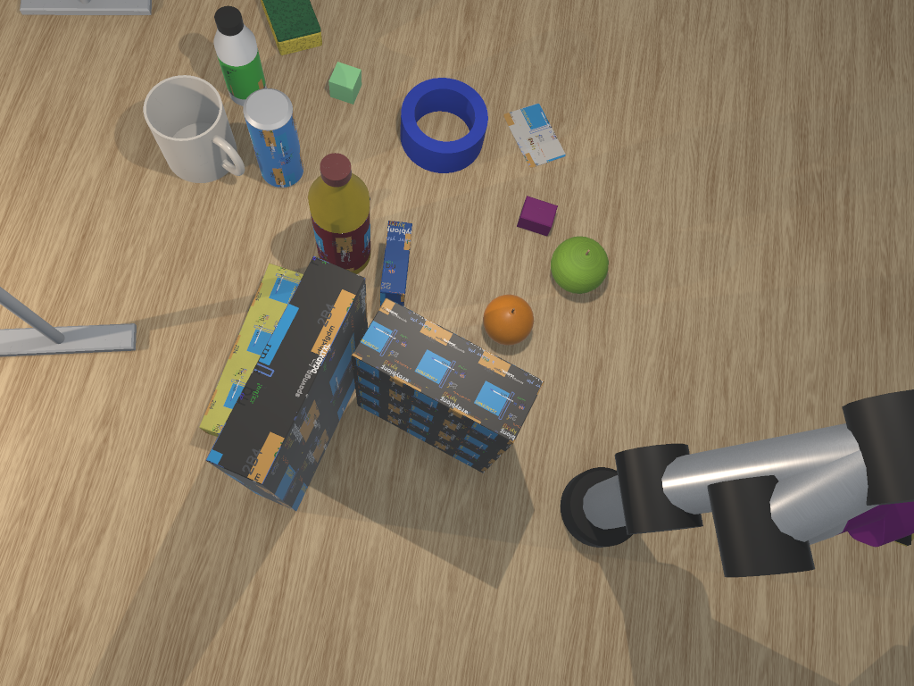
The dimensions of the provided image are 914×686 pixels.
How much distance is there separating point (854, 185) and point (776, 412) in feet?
1.16

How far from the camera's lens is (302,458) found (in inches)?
27.83

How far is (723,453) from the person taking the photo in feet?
1.98

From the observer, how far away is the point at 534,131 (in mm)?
989

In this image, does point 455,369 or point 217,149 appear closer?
point 455,369

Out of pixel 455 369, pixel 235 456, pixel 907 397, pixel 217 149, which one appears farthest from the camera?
pixel 217 149

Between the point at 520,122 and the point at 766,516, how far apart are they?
625 millimetres

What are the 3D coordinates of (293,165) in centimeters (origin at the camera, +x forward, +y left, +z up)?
(89.0, 19.6, 21.2)

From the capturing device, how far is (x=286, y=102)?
0.81m

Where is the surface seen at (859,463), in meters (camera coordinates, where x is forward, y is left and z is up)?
(0.516, -0.279, -0.083)

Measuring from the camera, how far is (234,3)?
3.291 ft

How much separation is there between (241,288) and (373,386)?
10.20 inches

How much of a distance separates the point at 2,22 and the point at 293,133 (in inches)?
17.85

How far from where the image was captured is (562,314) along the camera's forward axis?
3.005 feet

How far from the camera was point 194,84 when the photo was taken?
86.7 cm

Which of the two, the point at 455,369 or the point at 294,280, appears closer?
the point at 455,369

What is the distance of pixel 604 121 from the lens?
1005 millimetres
